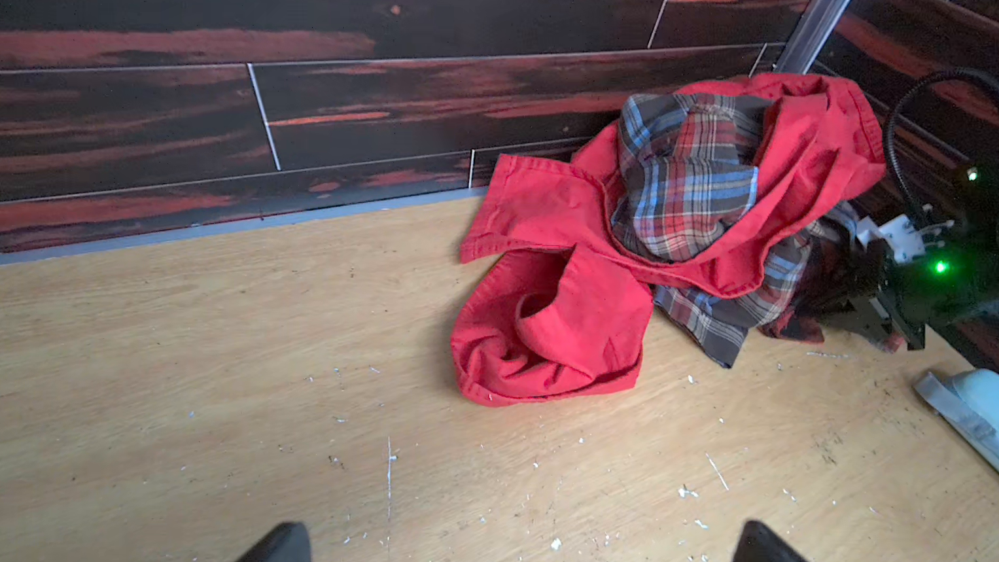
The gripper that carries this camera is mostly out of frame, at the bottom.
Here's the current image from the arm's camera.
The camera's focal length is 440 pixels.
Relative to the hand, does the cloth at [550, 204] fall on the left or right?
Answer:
right
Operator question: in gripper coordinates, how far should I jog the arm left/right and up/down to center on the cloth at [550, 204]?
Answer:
right: 0.057 m and down: 0.050 m
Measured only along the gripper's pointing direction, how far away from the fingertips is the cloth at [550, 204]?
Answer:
0.417 m
